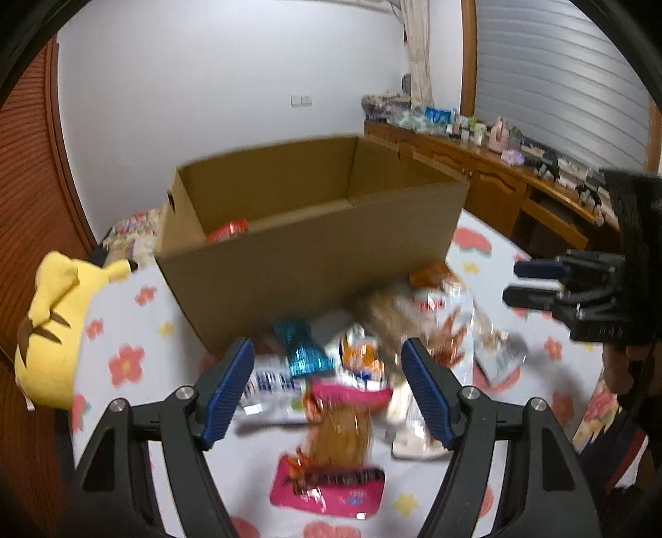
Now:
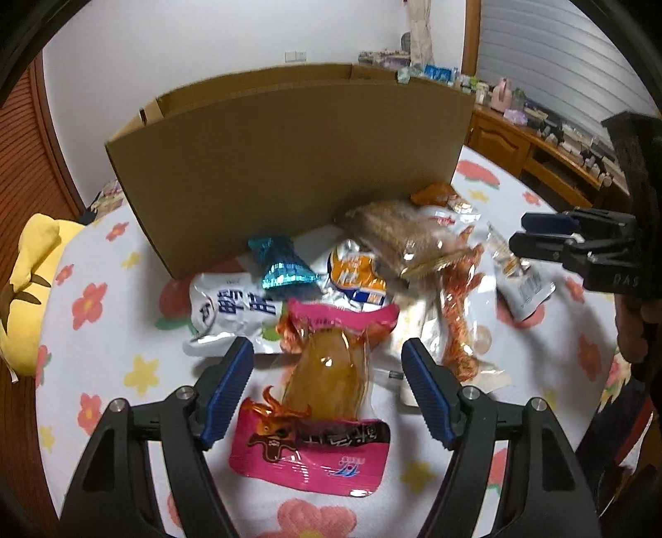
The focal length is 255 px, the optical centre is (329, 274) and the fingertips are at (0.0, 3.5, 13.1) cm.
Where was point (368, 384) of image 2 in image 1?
[369, 443]
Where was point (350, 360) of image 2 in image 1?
[357, 426]
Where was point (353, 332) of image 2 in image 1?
[360, 408]
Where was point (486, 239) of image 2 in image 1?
[470, 319]
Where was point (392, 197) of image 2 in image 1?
[393, 279]
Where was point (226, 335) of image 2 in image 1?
[264, 406]
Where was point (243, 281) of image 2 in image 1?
[273, 362]
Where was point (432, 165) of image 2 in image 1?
[430, 248]
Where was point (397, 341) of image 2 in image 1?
[392, 412]
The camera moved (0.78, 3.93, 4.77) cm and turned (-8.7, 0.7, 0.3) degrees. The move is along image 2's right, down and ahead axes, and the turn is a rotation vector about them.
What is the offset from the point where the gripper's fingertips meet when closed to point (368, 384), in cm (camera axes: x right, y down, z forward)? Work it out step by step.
Same point in image 1: (369, 443)
Lens distortion: too large to triangulate
Estimated depth ≈ 13.2 cm
Right of the camera ≈ 2.2 cm
Down from the camera ≈ 6.1 cm
From the fingertips = (right, down, depth) − fingertips = (2.2, 6.1, 13.2) − (0.0, 3.5, 13.1) = (2.2, 2.6, 0.1) cm
Is that point where the fingertips would close? no
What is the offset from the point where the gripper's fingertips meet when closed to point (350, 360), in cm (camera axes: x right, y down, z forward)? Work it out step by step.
Same point in image 1: (357, 426)
Lens distortion: too large to triangulate
Estimated depth ≈ 11.1 cm
Right of the camera ≈ 0.9 cm
Down from the camera ≈ 3.9 cm
From the fingertips = (right, down, depth) − fingertips = (0.9, 3.9, 11.1) − (0.0, 3.5, 13.1) = (0.9, 0.4, -2.0) cm
Is that point where the fingertips would close? yes
